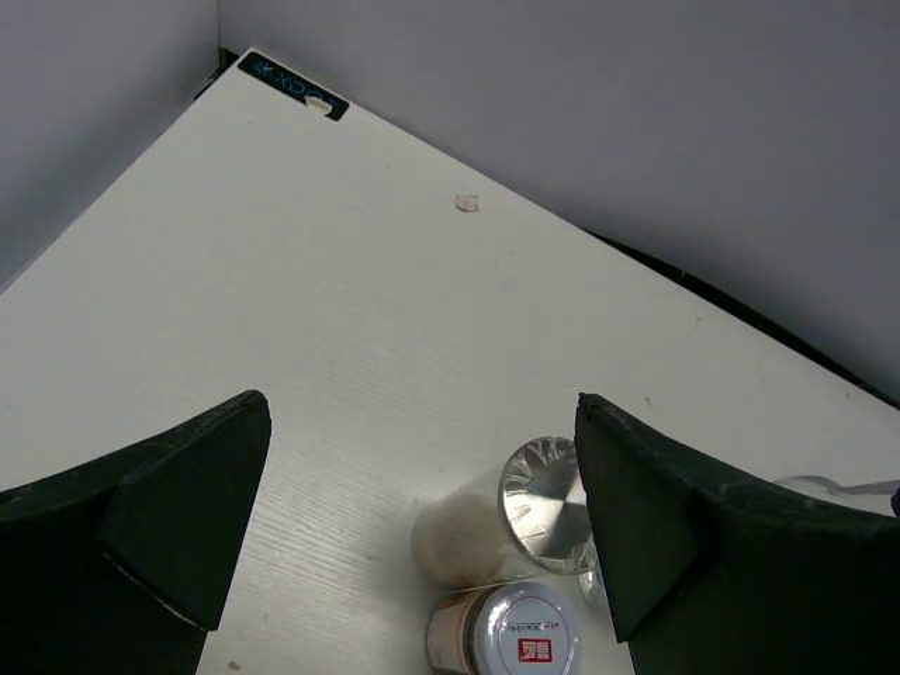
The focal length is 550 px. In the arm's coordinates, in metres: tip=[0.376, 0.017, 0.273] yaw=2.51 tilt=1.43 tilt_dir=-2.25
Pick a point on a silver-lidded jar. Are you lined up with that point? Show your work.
Silver-lidded jar: pixel (542, 492)
Spot straight below the gripper: (281, 559)
Error right in the image ~ 0.105 m
Error up in the image ~ 0.016 m
Image right, in the arm's axes = (cos(yaw), sin(yaw)) = (cos(2.51), sin(2.51)) = (-0.807, 0.590)
Image up, in the arm's axes = (-sin(yaw), cos(yaw)) = (-0.590, -0.807)
Move = error right * image right + error up * image up = 0.105 * (-0.807, 0.590) + 0.016 * (-0.590, -0.807) = (-0.094, 0.049) m
Goal = tip + move = (0.376, 0.017) + (-0.094, 0.049) = (0.282, 0.066) m
Distance to move = sqrt((-0.094)**2 + 0.049**2) = 0.106 m
Lined up (within 0.02 m)? 0.106 >= 0.02, so no
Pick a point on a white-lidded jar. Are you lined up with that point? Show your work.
White-lidded jar: pixel (521, 640)
Spot straight below the gripper: (281, 559)
Error right in the image ~ 0.121 m
Error up in the image ~ -0.047 m
Image right, in the arm's axes = (cos(yaw), sin(yaw)) = (cos(2.51), sin(2.51)) = (-0.807, 0.590)
Image up, in the arm's axes = (-sin(yaw), cos(yaw)) = (-0.590, -0.807)
Move = error right * image right + error up * image up = 0.121 * (-0.807, 0.590) + (-0.047) * (-0.590, -0.807) = (-0.070, 0.109) m
Goal = tip + move = (0.376, 0.017) + (-0.070, 0.109) = (0.306, 0.126) m
Distance to move = sqrt((-0.070)**2 + 0.109**2) = 0.130 m
Lined up (within 0.02 m)? 0.130 >= 0.02, so no
